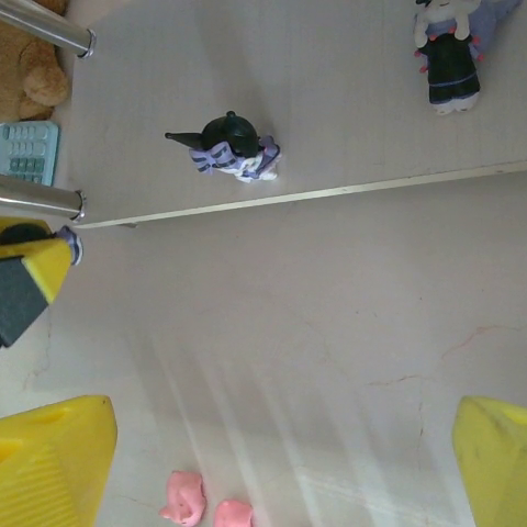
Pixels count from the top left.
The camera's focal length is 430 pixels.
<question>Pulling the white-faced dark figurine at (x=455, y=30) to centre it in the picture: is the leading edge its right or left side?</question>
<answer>Left</answer>
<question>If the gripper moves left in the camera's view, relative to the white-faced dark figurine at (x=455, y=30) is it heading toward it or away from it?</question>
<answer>Away from it</answer>
